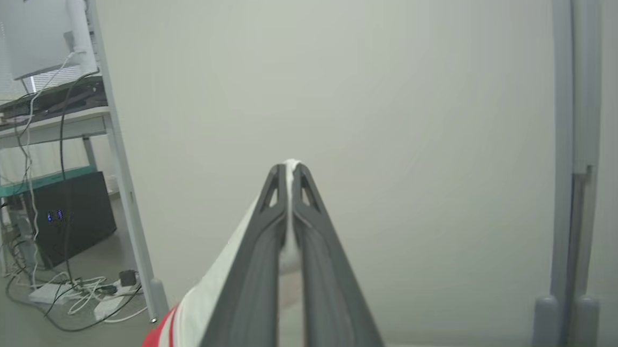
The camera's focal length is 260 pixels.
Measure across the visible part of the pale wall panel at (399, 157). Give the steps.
Actual span ≈ 95.1 cm
Edges: (128, 157), (554, 157)
Span in pixels = 554 - 128 = 426 px
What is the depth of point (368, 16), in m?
0.486
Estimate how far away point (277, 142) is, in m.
0.581
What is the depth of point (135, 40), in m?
0.608
